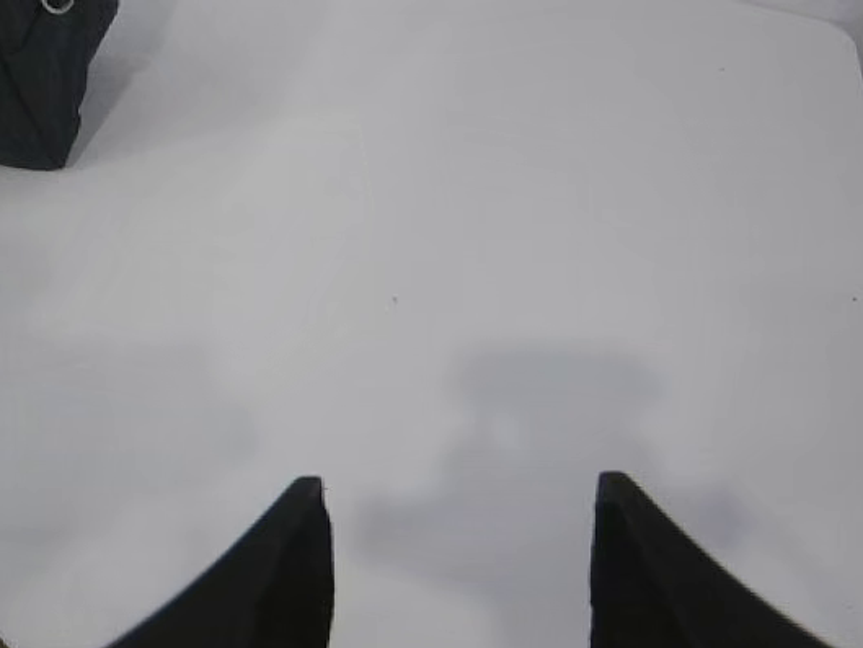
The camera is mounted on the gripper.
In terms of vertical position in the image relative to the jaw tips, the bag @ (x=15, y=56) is further up.
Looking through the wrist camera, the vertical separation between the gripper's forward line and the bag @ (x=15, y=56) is 4.7 centimeters up.
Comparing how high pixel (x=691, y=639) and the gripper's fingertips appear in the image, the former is lower.
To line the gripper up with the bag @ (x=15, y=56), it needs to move 20.8 centimeters to the left.
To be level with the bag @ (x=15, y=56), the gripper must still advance 32.1 centimeters.
